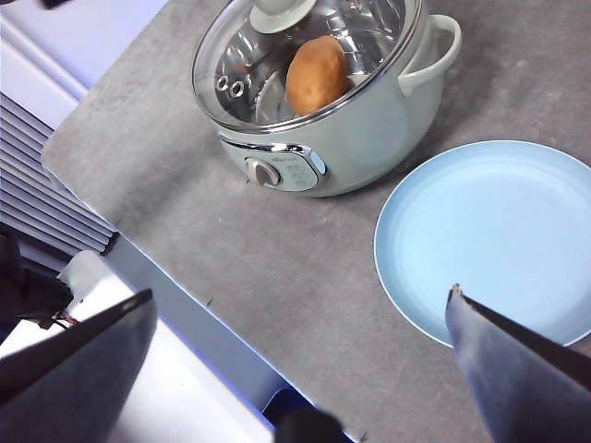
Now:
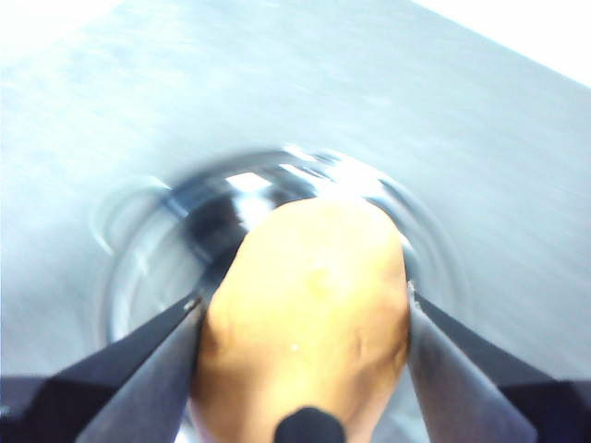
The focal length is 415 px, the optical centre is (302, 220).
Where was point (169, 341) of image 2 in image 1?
on the gripper
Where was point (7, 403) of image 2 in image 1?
on the gripper
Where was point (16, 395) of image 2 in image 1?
on the gripper
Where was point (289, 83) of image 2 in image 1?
out of view
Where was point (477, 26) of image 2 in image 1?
out of view
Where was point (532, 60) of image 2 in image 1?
out of view
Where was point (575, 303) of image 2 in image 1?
out of view
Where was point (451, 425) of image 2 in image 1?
on the gripper
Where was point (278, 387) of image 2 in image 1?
out of view
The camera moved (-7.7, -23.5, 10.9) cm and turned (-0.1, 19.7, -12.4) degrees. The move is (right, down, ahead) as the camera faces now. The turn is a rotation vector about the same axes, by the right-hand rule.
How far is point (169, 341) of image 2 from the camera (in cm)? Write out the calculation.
Match in image 1: it moves with the camera, so can't triangulate
Depth by eye ≈ 10.1 cm
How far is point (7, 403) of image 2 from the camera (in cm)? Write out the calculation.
Match in image 1: it moves with the camera, so can't triangulate
Depth by eye ≈ 5.4 cm
